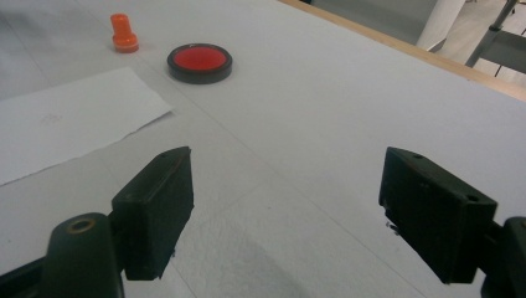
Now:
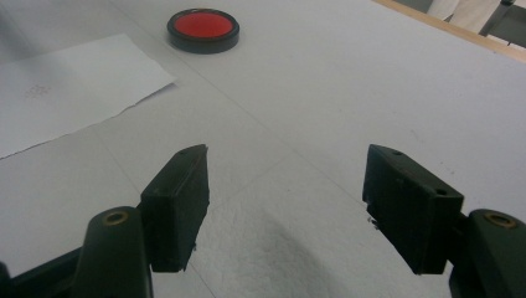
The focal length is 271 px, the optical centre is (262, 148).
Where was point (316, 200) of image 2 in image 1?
[294, 217]
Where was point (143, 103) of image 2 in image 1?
[143, 130]
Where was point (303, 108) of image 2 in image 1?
[287, 133]
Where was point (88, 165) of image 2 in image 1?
[92, 186]
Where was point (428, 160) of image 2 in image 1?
hidden
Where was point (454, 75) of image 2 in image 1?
[429, 101]
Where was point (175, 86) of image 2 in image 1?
[173, 114]
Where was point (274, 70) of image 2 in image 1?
[263, 98]
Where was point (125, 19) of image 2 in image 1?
[130, 53]
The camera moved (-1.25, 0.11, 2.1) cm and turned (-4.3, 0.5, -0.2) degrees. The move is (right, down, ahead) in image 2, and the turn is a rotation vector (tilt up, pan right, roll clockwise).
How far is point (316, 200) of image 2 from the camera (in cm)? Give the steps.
Match in image 1: (294, 217)
Lens distortion: small
Without the rotation = (294, 217) rotated by (4.3, -0.5, 0.2) degrees = (291, 196)
Shift in x = 291 − 316 = -25 px
Pixels from centre = 291 − 262 = 29 px
Depth = (focal length × move right − pixels from centre × move ahead) ÷ shift = (271 × (-1.25) − 29 × 2.1) ÷ (-25) = (-338.75 − 60.9) ÷ (-25) = -399.65 ÷ (-25) = 16.0 cm
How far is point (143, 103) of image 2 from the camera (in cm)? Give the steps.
Match in image 1: (143, 130)
Lens distortion: small
Without the rotation = (143, 130) rotated by (4.3, -0.5, 0.2) degrees = (139, 109)
Shift in y = 109 − 103 = 6 px, too small to triangulate
Depth ≈ 19.6 cm
